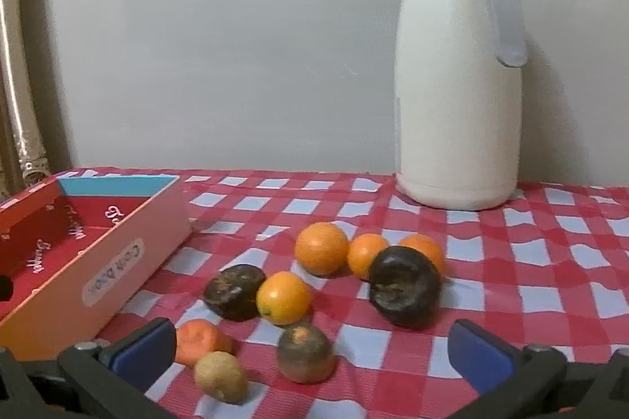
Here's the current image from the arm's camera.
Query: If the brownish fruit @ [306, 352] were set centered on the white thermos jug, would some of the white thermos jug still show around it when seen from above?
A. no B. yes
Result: B
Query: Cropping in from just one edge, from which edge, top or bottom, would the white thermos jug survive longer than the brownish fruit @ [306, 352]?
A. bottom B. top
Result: A
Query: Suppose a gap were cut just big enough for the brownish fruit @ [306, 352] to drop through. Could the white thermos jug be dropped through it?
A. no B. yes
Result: A
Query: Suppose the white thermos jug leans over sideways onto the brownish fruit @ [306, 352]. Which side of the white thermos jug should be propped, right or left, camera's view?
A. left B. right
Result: A
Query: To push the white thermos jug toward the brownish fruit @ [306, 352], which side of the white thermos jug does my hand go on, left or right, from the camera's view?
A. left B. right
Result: B
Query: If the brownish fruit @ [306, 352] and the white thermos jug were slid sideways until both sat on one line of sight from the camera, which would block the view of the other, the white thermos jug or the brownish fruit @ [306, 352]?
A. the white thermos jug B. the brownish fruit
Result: B
